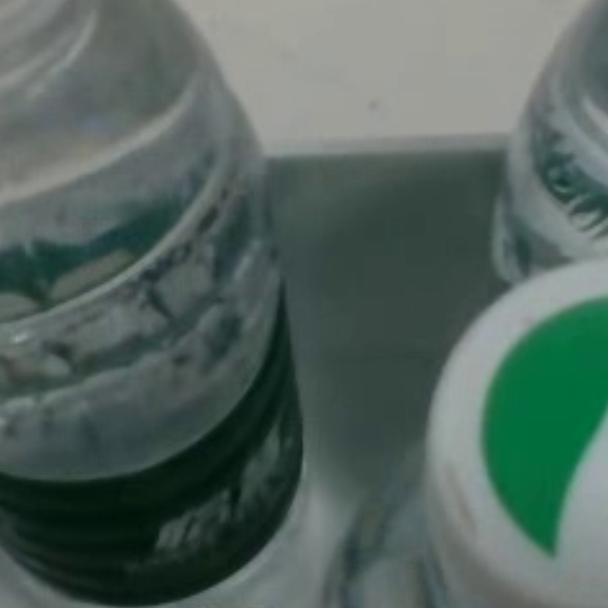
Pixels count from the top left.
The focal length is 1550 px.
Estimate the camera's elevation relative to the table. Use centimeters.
29.6 cm
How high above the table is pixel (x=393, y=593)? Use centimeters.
15.7 cm
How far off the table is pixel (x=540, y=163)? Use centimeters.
13.8 cm
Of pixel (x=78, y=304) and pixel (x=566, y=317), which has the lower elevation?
Pixel (x=78, y=304)
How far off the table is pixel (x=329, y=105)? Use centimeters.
0.0 cm
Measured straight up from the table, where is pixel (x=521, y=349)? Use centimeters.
19.1 cm
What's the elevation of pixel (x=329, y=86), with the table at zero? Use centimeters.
0.0 cm
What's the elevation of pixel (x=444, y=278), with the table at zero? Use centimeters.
4.0 cm
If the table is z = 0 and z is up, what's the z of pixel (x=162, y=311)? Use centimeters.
12.7 cm
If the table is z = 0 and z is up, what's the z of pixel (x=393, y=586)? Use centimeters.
15.7 cm
